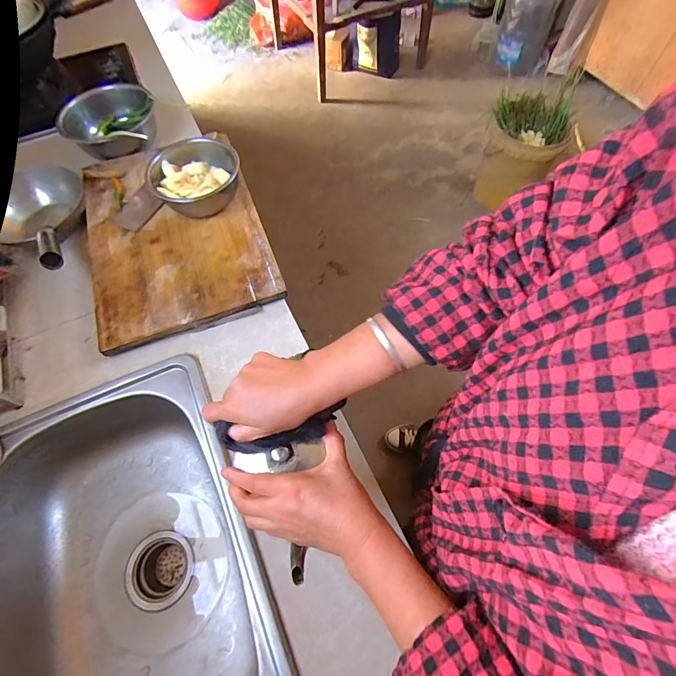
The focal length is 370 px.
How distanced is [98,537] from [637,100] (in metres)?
2.78

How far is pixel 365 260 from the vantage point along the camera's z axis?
158.0 centimetres

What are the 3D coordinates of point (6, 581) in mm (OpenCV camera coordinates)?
(-476, 349, 530)

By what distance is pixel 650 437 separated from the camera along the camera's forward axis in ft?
0.50

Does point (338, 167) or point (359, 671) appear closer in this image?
point (359, 671)

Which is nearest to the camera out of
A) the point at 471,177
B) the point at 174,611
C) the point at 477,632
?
the point at 477,632

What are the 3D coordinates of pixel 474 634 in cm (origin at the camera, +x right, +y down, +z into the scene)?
(9.3, 20.2, 25.1)

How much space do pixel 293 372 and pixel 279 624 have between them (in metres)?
0.32

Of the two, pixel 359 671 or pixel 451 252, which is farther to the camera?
pixel 359 671

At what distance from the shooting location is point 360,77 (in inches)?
81.53

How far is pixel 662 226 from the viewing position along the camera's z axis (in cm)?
16.9

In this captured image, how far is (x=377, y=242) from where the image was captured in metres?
1.65

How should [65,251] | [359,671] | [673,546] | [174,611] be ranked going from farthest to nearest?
[65,251], [174,611], [359,671], [673,546]

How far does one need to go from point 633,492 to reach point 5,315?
0.84 m

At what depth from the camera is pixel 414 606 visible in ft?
0.91

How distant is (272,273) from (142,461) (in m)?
0.41

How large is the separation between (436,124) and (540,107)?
0.55 m

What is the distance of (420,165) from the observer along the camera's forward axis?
1.83m

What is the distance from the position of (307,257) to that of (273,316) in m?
0.99

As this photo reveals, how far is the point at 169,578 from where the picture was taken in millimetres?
634

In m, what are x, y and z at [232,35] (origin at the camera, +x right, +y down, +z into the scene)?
(-0.645, -1.841, 2.250)

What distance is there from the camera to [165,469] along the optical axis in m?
0.66

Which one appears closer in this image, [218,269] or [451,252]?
[451,252]
